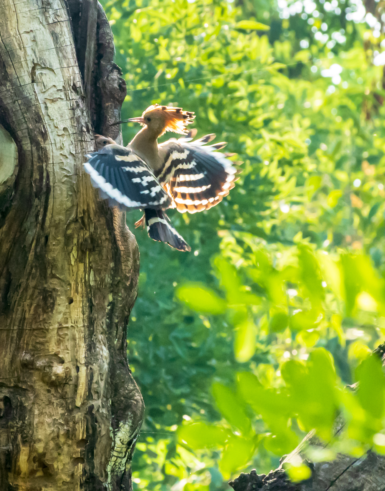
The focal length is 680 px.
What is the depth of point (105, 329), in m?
1.034
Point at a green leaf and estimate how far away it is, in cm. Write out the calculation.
Location: (231, 407)
Opposite edges: (214, 382), (249, 434)
Size in pixels = sqrt((249 - 214)**2 + (434 - 382)**2) = 63 px
Real size ~ 5.6 cm
Distance from the camera = focal length * real size / size in pixels = 680 * 5.6 / 63 = 60.4 cm
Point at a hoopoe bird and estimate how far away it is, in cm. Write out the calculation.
Location: (161, 172)
Opposite edges: (85, 163), (235, 179)
Size in pixels = sqrt((235 - 85)**2 + (179 - 163)**2) = 151 px
Real size ~ 26.8 cm
Distance from the camera = focal length * real size / size in pixels = 680 * 26.8 / 151 = 120.7 cm
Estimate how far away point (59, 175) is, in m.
0.980
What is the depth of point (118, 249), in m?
1.047
